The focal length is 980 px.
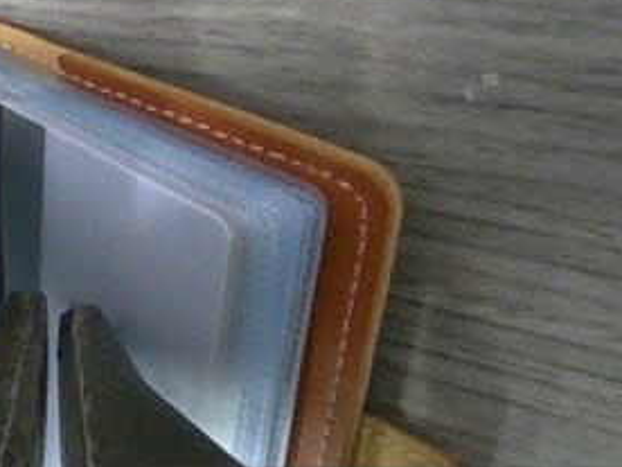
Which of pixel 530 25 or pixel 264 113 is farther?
pixel 264 113

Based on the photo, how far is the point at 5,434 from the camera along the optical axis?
86 millimetres

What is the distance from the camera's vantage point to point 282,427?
143mm

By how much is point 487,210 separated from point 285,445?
4.4cm

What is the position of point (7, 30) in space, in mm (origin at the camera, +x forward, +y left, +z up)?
(152, 49, 33)

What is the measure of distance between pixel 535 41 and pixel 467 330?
4.0 cm

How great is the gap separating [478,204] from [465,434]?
0.035 m

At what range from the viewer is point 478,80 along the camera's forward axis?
0.124 metres

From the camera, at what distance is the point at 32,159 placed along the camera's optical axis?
5.70 inches

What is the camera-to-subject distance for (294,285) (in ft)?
0.432

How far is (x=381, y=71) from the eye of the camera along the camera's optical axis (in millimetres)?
128

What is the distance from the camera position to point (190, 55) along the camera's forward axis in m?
0.141

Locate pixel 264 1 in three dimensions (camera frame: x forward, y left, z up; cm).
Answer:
(13.2, 0.6, 3.1)

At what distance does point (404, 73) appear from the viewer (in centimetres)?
12.7

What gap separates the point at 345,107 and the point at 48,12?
52mm
